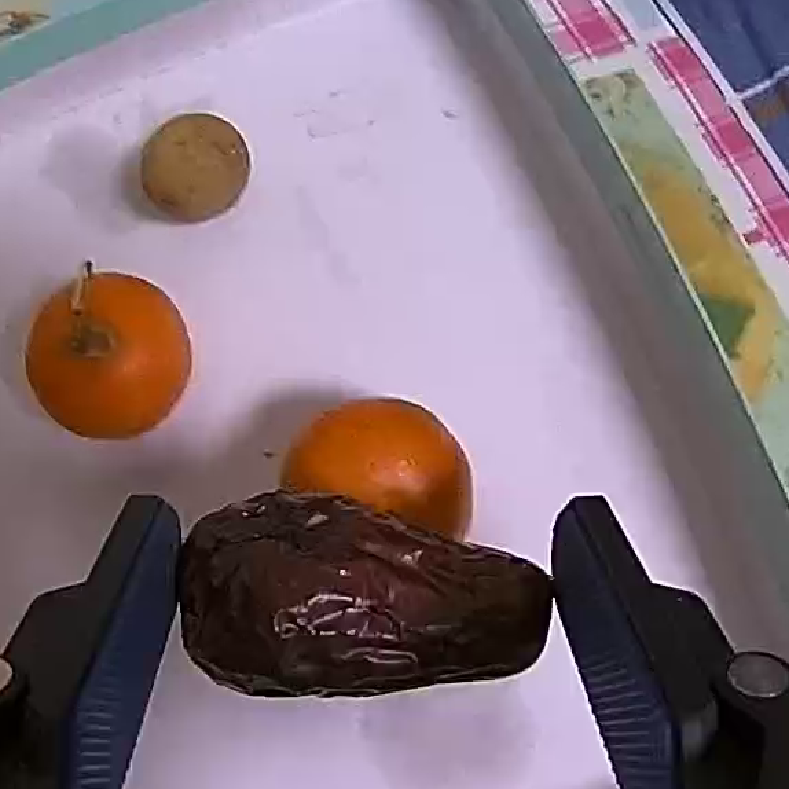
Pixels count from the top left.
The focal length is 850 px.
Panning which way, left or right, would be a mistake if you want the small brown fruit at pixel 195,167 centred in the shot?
right

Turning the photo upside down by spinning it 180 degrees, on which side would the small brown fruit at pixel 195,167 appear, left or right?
right

